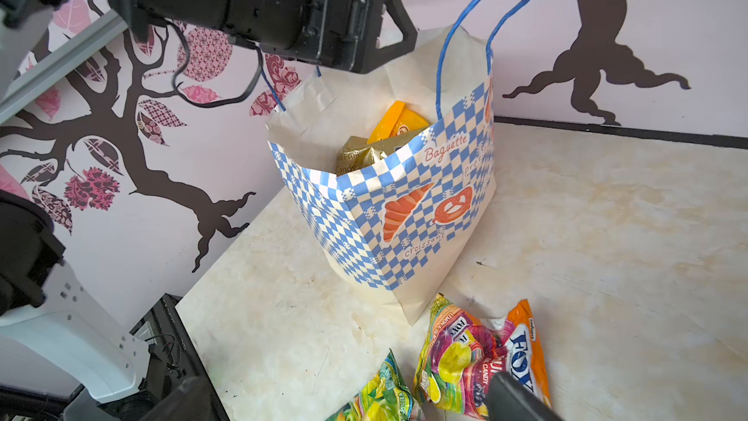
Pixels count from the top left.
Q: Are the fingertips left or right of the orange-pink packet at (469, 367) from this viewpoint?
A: Left.
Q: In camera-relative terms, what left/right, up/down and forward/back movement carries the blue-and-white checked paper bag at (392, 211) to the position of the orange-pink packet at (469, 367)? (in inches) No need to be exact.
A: 4 inches right, 6 inches down, 1 inch forward.
